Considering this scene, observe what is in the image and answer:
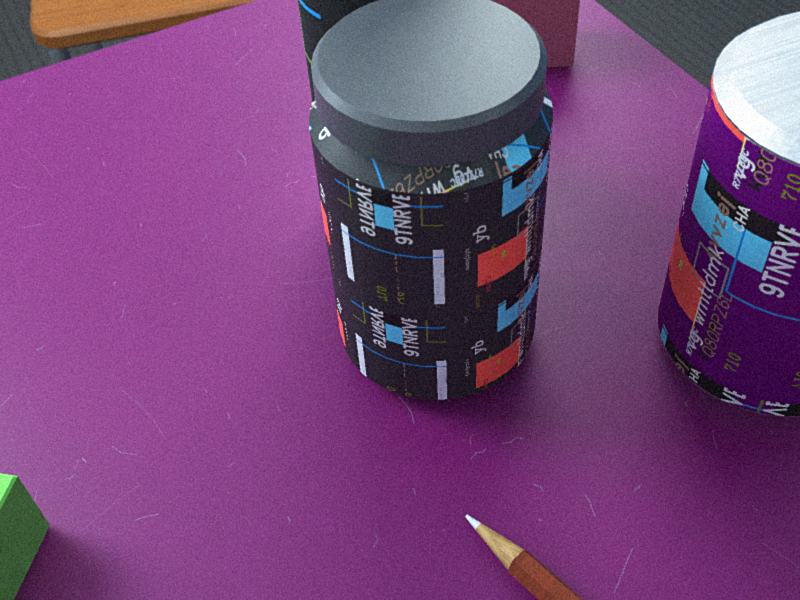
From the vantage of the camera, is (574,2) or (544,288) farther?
(574,2)

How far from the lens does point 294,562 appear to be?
0.956 feet

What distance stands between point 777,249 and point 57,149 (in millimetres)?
310

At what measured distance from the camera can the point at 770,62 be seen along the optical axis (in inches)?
10.36

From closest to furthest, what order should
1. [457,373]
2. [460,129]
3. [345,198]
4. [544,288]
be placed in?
[460,129] < [345,198] < [457,373] < [544,288]

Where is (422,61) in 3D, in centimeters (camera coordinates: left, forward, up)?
(-0.6, 25.7, 6.4)

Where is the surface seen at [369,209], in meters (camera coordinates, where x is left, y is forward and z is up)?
(0.008, 0.263, 0.025)

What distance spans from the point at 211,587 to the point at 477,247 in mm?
129

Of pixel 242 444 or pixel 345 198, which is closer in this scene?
pixel 345 198

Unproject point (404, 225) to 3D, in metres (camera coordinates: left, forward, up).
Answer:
(-0.001, 0.262, 0.020)

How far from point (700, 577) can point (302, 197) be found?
21.4 cm

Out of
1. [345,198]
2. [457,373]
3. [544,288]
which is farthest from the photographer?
[544,288]

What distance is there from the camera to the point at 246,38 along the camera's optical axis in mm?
480

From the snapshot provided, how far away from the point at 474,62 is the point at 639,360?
0.132 meters

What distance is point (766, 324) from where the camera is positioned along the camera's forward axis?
0.284m

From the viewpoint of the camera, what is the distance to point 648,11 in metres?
2.158

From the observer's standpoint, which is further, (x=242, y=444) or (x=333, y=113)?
(x=242, y=444)

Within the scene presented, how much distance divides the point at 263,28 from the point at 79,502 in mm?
270

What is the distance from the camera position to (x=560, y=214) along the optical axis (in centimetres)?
38.5

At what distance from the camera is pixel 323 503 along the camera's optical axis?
304 millimetres

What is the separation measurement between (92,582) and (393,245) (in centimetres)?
13.7

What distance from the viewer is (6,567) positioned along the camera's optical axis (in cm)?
28.1

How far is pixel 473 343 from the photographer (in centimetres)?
30.2
